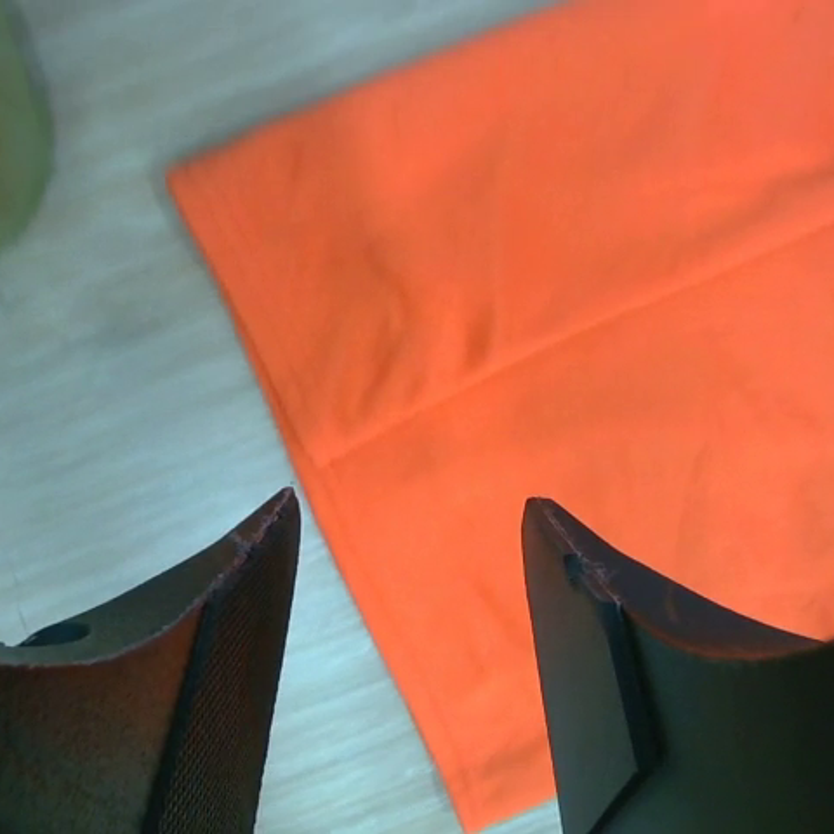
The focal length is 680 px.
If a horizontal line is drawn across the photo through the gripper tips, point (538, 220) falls above it.
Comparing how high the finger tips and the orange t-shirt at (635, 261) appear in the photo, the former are lower.
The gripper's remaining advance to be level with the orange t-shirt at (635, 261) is 143 millimetres.
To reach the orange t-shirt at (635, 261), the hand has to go right.
